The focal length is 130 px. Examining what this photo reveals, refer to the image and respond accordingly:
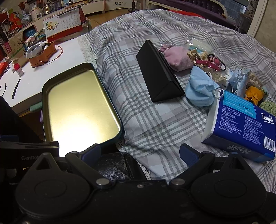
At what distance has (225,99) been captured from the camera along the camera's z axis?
188mm

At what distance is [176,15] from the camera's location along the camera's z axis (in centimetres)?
54.7

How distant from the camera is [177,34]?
410 mm

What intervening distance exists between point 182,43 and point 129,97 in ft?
0.971

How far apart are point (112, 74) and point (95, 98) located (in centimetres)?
8.6

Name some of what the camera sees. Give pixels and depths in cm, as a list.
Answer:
- black triangular case (160, 72): 24.5 cm
- Tempo tissue pack (245, 124): 16.0 cm
- plaid bed cover (155, 124): 24.8 cm

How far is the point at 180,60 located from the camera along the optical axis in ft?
0.903

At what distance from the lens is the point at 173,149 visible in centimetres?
21.5

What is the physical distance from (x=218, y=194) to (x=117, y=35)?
1.763ft

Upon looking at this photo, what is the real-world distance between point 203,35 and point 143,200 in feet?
1.872

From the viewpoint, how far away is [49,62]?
502 mm

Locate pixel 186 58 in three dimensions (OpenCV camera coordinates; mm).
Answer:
(108, -133, 279)

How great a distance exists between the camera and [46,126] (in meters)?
0.287

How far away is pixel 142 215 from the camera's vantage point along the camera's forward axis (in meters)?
0.037

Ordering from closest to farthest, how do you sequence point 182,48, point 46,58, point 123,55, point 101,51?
point 182,48 < point 123,55 < point 101,51 < point 46,58

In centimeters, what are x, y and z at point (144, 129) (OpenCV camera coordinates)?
(0.6, 3.1, 25.0)

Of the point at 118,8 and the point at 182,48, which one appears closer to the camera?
the point at 182,48

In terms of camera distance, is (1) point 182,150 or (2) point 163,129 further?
(2) point 163,129
